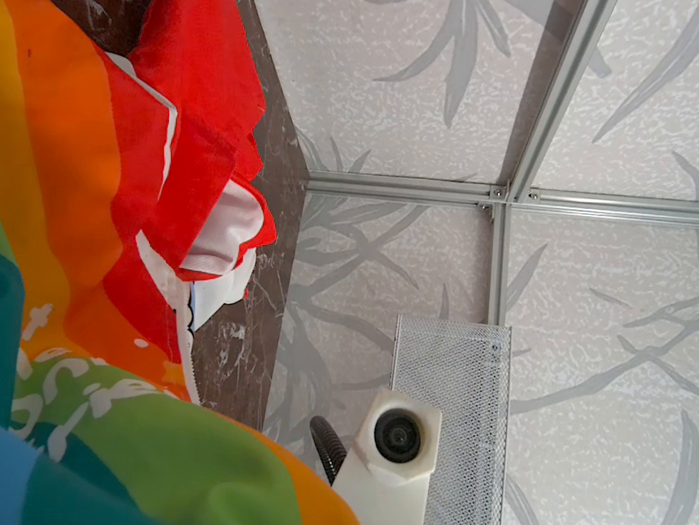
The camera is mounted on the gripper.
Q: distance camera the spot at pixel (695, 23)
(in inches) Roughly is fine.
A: 23
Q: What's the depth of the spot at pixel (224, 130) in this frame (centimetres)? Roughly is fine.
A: 45
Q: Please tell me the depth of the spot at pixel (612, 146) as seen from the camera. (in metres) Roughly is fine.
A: 0.78
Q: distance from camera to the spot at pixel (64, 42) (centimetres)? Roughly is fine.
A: 24
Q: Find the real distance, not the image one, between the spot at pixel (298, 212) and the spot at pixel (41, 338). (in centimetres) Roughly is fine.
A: 65
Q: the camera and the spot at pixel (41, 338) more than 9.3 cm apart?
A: Yep
